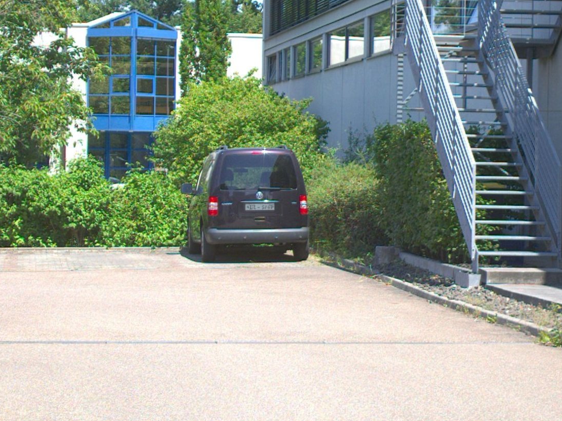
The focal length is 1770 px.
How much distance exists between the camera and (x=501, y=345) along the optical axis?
16541 mm

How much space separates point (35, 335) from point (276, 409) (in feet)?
18.2

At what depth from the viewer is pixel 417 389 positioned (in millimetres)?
12938

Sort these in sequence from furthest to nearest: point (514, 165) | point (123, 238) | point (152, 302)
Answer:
point (123, 238) → point (514, 165) → point (152, 302)

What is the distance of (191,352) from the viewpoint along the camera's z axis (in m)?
15.3

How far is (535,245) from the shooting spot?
23421 mm

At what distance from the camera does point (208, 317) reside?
756 inches

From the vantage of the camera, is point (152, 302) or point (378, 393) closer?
point (378, 393)

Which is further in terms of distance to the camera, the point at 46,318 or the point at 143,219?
the point at 143,219

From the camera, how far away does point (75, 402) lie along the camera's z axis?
1191 centimetres

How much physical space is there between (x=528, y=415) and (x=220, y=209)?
16.8m

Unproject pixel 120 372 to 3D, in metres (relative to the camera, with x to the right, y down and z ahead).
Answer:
(-1.24, 1.25, 13.66)

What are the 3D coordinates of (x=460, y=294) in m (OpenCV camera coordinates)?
(2.19, 1.02, 21.52)

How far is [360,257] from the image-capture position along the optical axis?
90.6ft

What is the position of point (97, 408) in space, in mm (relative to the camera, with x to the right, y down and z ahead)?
(-1208, 1296, 11616)

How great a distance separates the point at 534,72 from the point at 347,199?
20.6ft

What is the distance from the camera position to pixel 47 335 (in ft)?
55.0

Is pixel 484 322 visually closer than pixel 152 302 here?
Yes

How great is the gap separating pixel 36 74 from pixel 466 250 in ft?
45.9

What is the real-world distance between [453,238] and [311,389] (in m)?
10.7

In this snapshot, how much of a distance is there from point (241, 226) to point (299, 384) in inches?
591

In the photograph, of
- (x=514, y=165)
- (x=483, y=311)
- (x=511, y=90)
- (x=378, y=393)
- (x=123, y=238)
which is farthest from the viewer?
(x=123, y=238)

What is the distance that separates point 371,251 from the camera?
2766cm
